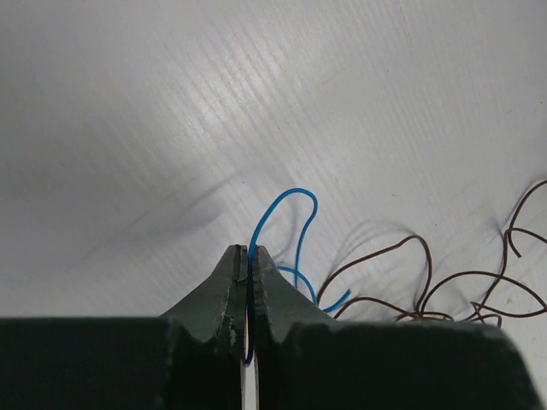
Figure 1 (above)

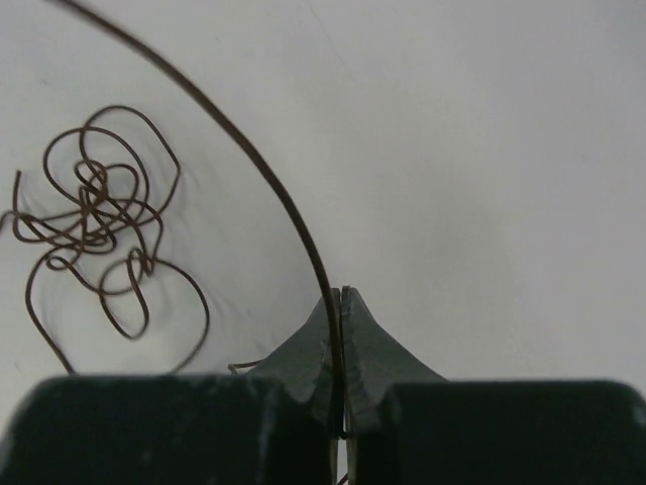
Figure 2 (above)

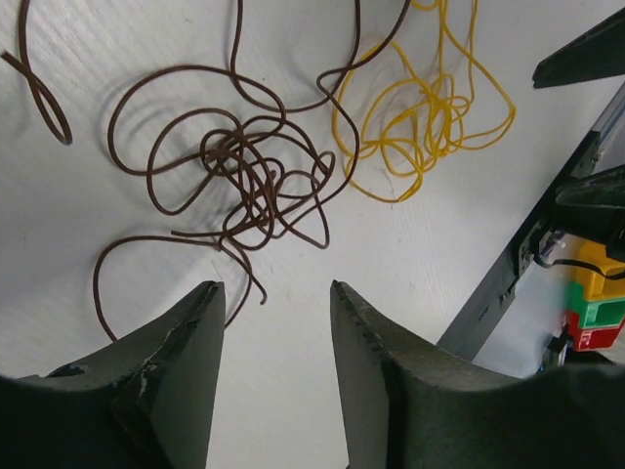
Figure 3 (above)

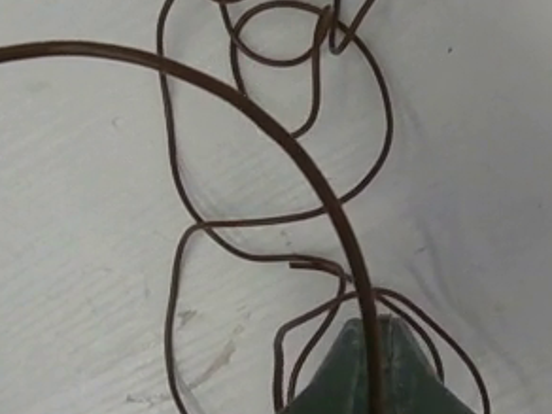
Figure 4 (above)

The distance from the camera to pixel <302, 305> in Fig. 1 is 8.6 centimeters.
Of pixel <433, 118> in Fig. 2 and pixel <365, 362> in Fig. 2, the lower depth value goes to pixel <365, 362> in Fig. 2.
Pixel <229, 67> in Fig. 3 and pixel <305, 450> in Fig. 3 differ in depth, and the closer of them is pixel <229, 67> in Fig. 3.
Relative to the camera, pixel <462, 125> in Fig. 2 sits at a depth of 25.3 centimeters.
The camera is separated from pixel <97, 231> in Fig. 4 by 24.1 centimeters.
